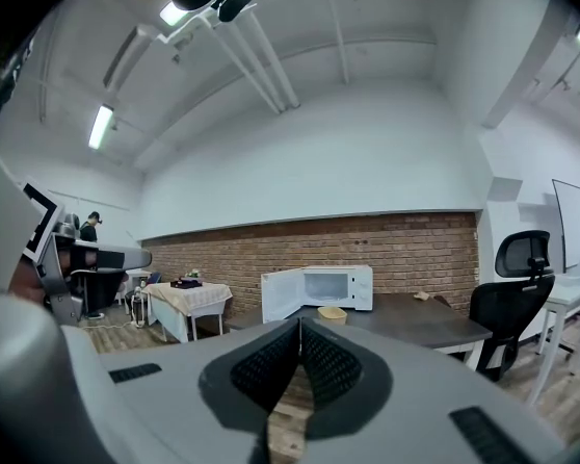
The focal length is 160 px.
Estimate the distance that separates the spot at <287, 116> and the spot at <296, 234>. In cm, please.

134.7cm.

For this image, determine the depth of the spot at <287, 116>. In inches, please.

61.9in.

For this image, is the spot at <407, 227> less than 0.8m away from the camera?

Nope.

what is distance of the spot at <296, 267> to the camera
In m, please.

1.409m.

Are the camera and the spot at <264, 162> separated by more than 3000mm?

Nope.

